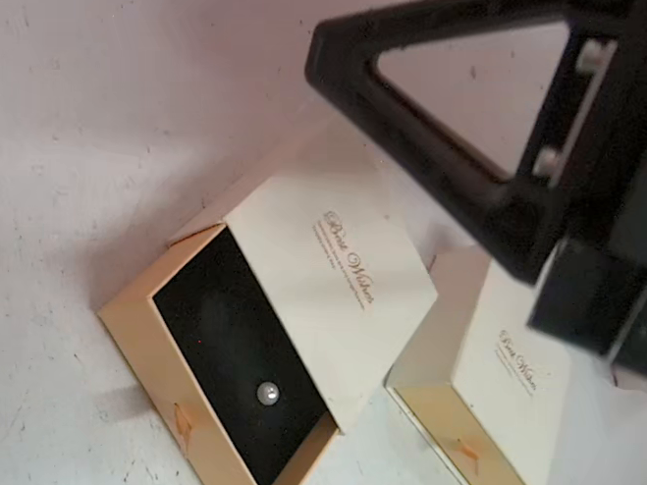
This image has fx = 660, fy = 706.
i need the depth for pixel 82,148
[A] 0.763 m
[B] 0.418 m
[C] 0.229 m
C
Which is the far one, pixel 158,331 or the single earring at pixel 266,394?
[A] the single earring at pixel 266,394
[B] pixel 158,331
A
What's the extra depth of pixel 366,341 beyond pixel 27,59?
[A] 0.030 m
[B] 0.052 m
B
Estimate depth: the open box at pixel 335,276.
[A] 0.179 m
[B] 0.267 m
B
What distance is pixel 442,356 from the camera at?
[A] 0.188 m
[B] 0.324 m
B
